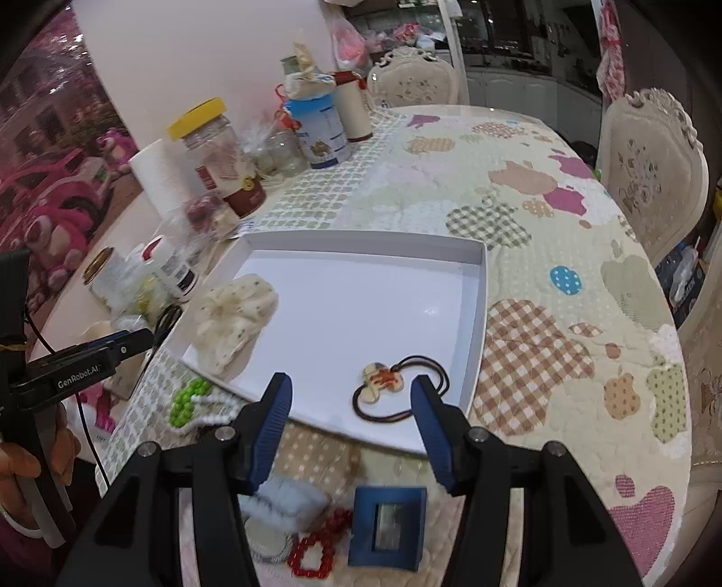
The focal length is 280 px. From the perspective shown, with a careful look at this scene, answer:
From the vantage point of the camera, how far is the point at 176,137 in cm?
36.9

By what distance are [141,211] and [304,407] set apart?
0.51 metres

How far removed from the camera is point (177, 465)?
0.06 metres

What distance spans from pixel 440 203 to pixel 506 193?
0.364 feet

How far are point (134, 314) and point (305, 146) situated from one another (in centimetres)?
47.3

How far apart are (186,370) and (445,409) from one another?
0.32 meters

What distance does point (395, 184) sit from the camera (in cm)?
42.5

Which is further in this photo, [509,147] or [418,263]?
[509,147]

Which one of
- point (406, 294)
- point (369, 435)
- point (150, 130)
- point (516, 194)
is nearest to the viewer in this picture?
point (369, 435)

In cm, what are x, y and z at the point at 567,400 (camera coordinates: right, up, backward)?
(18.3, -7.6, -16.7)

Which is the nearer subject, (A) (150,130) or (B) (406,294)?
(B) (406,294)

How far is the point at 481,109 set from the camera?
2.064 ft

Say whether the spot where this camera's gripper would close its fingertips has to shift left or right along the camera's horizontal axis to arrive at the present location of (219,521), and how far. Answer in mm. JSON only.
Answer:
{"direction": "left", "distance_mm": 31}

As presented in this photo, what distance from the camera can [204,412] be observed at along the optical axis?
259 millimetres

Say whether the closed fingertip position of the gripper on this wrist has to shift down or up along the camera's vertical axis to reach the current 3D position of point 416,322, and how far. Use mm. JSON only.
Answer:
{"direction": "up", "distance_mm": 24}

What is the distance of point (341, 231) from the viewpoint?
1.062ft

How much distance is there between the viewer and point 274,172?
599 millimetres

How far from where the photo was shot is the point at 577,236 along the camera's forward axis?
0.26 metres

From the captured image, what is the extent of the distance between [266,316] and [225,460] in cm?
24.8

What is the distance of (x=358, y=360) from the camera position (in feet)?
0.81

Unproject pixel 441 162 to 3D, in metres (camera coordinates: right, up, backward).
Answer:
(0.173, 0.270, -0.439)

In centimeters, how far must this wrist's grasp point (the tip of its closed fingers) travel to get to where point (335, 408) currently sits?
10.8

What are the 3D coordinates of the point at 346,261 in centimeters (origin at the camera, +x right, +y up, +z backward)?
(-0.2, 5.7, -33.2)

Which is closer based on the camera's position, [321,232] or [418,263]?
[418,263]

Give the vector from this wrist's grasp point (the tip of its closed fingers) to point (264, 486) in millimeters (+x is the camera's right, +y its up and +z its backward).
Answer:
(-60, -87, -28)

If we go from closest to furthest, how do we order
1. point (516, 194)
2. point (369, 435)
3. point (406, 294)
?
point (369, 435) → point (406, 294) → point (516, 194)

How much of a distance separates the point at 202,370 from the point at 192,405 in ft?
0.15
